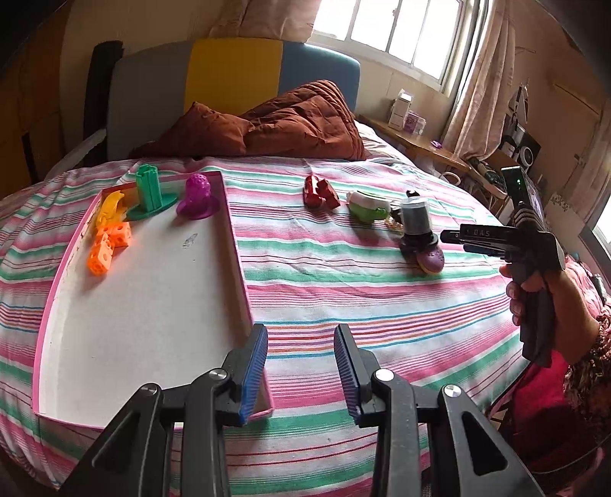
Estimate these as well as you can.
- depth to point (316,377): 16 cm
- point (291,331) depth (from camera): 18 cm
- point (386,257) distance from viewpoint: 29 cm
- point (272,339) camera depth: 18 cm
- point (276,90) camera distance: 75 cm
